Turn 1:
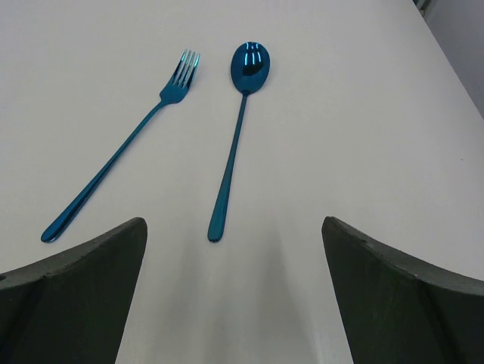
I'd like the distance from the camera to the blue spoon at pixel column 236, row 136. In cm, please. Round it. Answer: Along the camera's viewing axis, the blue spoon at pixel column 236, row 136 is 27 centimetres out.
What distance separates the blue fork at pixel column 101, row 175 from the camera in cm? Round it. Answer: The blue fork at pixel column 101, row 175 lies at roughly 24 centimetres from the camera.
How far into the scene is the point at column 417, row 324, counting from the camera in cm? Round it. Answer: From where the picture was taken, the point at column 417, row 324 is about 7 centimetres away.
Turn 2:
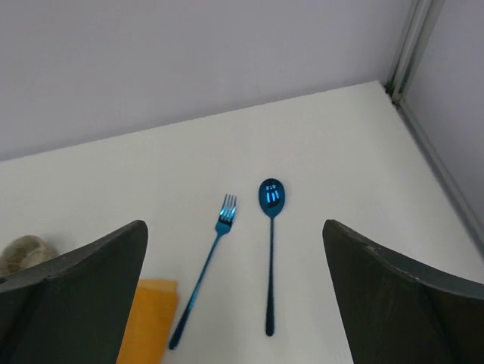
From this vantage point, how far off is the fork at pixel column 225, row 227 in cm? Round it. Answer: The depth of the fork at pixel column 225, row 227 is 43 centimetres.
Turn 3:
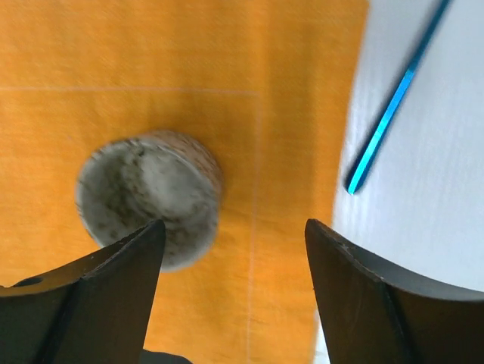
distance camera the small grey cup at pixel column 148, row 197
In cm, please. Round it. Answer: From the look of it, the small grey cup at pixel column 148, row 197 is 18 centimetres from the camera.
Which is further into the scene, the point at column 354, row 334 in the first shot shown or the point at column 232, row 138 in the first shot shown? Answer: Between the point at column 354, row 334 in the first shot shown and the point at column 232, row 138 in the first shot shown, the object deeper in the scene is the point at column 232, row 138 in the first shot shown.
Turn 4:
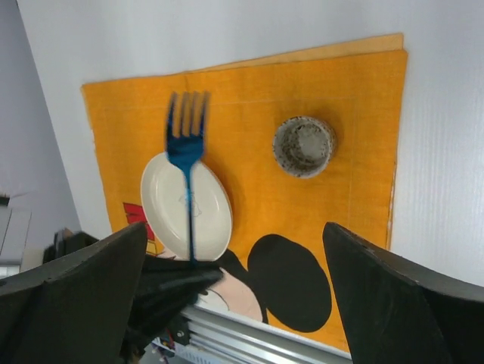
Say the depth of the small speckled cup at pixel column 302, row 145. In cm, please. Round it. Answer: The camera is separated from the small speckled cup at pixel column 302, row 145 by 38 centimetres.
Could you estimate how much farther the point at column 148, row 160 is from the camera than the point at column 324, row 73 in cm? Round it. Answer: The point at column 148, row 160 is more remote from the camera than the point at column 324, row 73 by 20 centimetres.
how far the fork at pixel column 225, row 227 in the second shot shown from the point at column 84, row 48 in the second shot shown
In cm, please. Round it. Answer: The distance separating the fork at pixel column 225, row 227 in the second shot shown and the point at column 84, row 48 in the second shot shown is roughly 33 centimetres.
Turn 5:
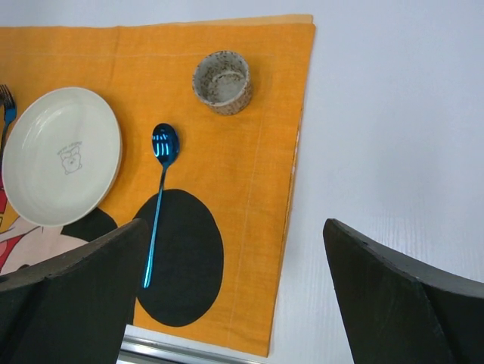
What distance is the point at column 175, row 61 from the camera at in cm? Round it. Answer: The point at column 175, row 61 sits 42 centimetres from the camera.
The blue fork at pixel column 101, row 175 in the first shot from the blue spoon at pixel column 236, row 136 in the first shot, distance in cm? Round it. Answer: The actual distance between the blue fork at pixel column 101, row 175 in the first shot and the blue spoon at pixel column 236, row 136 in the first shot is close to 12 centimetres.
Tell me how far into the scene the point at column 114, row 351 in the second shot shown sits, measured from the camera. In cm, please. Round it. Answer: The distance from the camera to the point at column 114, row 351 in the second shot shown is 11 centimetres.
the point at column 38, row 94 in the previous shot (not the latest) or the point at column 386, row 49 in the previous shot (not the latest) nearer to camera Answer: Looking at the point at column 38, row 94 in the previous shot (not the latest) and the point at column 386, row 49 in the previous shot (not the latest), what sits nearer the lens is the point at column 386, row 49 in the previous shot (not the latest).
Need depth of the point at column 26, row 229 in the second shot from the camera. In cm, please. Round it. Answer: Measured from the camera, the point at column 26, row 229 in the second shot is 49 centimetres away.
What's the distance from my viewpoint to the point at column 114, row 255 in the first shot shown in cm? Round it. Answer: From the lens, the point at column 114, row 255 in the first shot shown is about 11 centimetres away.
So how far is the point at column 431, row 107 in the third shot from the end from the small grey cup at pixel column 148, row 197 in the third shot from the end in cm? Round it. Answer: The point at column 431, row 107 in the third shot from the end and the small grey cup at pixel column 148, row 197 in the third shot from the end sit about 16 centimetres from each other.
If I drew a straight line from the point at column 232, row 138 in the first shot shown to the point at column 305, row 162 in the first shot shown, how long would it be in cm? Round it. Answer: The point at column 305, row 162 in the first shot shown lies at a distance from the point at column 232, row 138 in the first shot shown of about 7 centimetres.
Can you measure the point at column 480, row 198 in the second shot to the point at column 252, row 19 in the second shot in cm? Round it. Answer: A string stretched from the point at column 480, row 198 in the second shot to the point at column 252, row 19 in the second shot would measure 40 centimetres.
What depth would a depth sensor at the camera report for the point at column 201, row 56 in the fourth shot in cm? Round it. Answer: The point at column 201, row 56 in the fourth shot is at a depth of 42 centimetres.
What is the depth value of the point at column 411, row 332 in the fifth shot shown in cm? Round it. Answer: Looking through the camera, the point at column 411, row 332 in the fifth shot shown is about 8 centimetres away.
